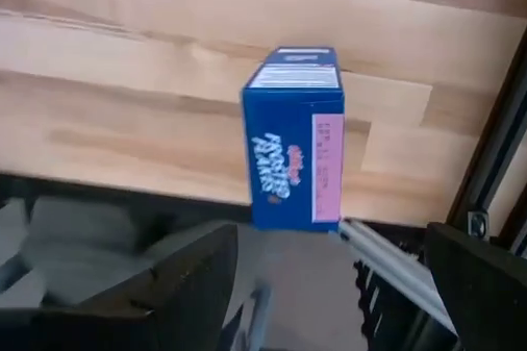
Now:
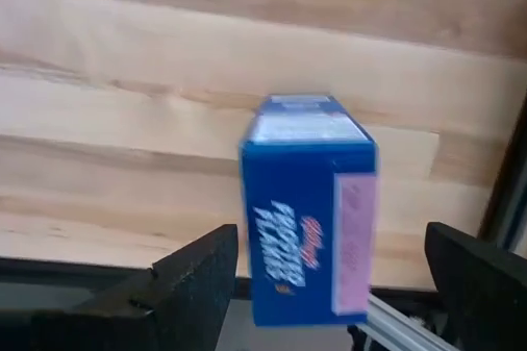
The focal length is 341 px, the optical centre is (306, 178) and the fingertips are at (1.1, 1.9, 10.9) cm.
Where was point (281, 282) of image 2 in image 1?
[272, 194]
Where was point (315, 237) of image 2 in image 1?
[297, 161]
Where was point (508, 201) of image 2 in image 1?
[490, 150]
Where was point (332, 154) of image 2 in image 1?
[310, 97]
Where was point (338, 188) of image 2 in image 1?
[314, 123]
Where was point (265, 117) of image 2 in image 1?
[266, 65]
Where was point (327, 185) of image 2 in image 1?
[307, 122]
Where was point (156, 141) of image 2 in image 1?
[182, 86]
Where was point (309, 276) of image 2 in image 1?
[293, 190]
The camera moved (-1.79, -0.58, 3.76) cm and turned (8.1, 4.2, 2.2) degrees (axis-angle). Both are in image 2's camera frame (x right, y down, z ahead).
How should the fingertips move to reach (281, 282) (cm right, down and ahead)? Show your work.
Same point in image 1: (272, 194)
Lens distortion: small
Corrected for the turn = (272, 194) rotated by (-8.1, -4.2, -2.2) degrees = (247, 245)
Shift in y = 245 − 282 = -37 px
Pixels from centre = 245 − 178 = 67 px
Depth = (focal length × move down − pixels from centre × move ahead) / shift = (341 × (-0.58) − 67 × 3.76) / (-37) = (-197.78 − 251.92) / (-37) = -449.7 / (-37) = 12.2 cm
Right of the camera = (x − centre x) × depth / focal length = (281 − 306) × 12.2 / 341 = -0.9 cm
Down from the camera = (y − centre y) × depth / focal length = (282 − 178) × 12.2 / 341 = 3.7 cm
Offset = (right, down, depth) − fingertips = (-0.9, 3.7, 12.2) − (1.1, 1.9, 10.9) = (-2.0, 1.8, 1.3) cm
If I closed now, would that point be between the fingertips? no
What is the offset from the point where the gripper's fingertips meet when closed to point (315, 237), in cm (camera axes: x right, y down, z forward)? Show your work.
Same point in image 1: (297, 161)
Lens distortion: small
Corrected for the turn = (297, 161) rotated by (-8.1, -4.2, -2.2) degrees = (272, 210)
Shift in x = 272 − 315 = -43 px
Pixels from centre = 272 − 306 = -34 px
Depth = (focal length × move right − pixels from centre × move ahead) / shift = (341 × (-1.79) − (-34) × 3.76) / (-43) = (-610.39 − (-127.84)) / (-43) = -482.55 / (-43) = 11.2 cm
Right of the camera = (x − centre x) × depth / focal length = (315 − 306) × 11.2 / 341 = 0.3 cm
Down from the camera = (y − centre y) × depth / focal length = (237 − 178) × 11.2 / 341 = 1.9 cm
Offset = (right, down, depth) − fingertips = (0.3, 1.9, 11.2) − (1.1, 1.9, 10.9) = (-0.8, 0.0, 0.3) cm
If I closed now, would that point be between the fingertips? yes
